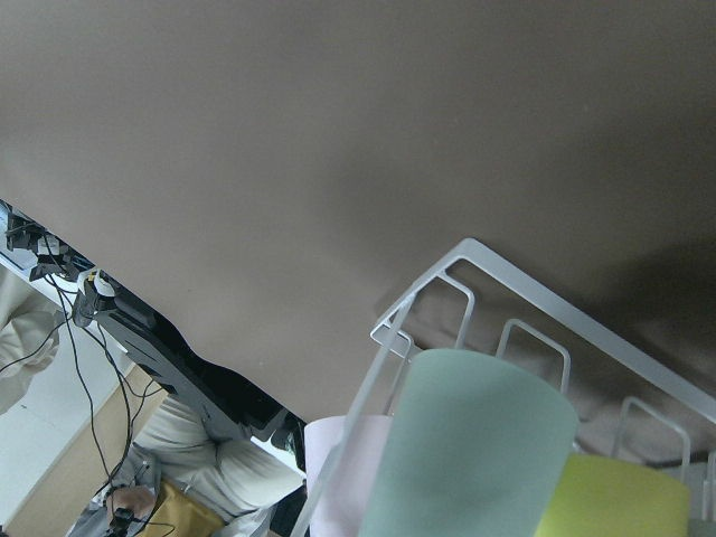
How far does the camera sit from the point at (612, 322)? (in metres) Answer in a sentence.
The point at (612, 322) is at a depth of 0.277 m.
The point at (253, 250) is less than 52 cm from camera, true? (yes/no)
yes
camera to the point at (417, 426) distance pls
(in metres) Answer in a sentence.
From the lens, the point at (417, 426) is about 0.204 m away.
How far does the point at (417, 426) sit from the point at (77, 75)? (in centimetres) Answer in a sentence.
The straight-line distance between the point at (77, 75) and the point at (417, 426) is 29.5 cm.
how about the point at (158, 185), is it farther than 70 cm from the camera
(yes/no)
no
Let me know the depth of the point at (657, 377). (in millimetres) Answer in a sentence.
The z-distance from the camera to the point at (657, 377) is 277 mm.
